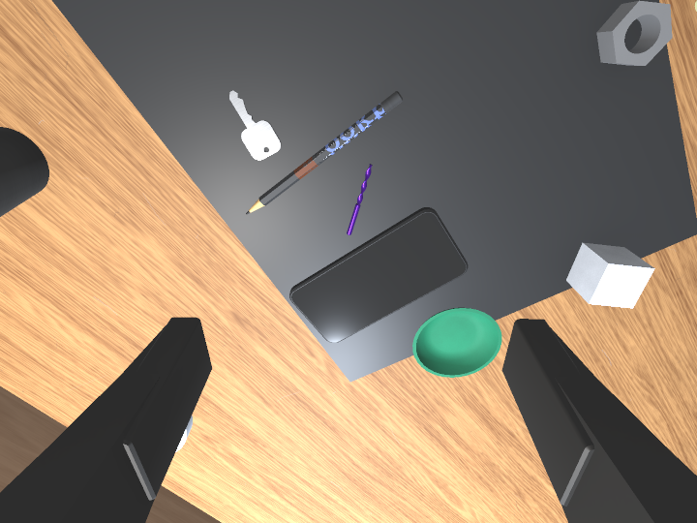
greater camera distance (the key at pixel (256, 131), the phone at pixel (380, 276)):
phone
range to the pencil at pixel (328, 150) (inches):
10.8
the cube at pixel (609, 275) camera distance (inches):
11.3
depth at the bowl at pixel (457, 342) (inches):
14.1
depth reading for the nut at pixel (648, 40) (inches):
9.5
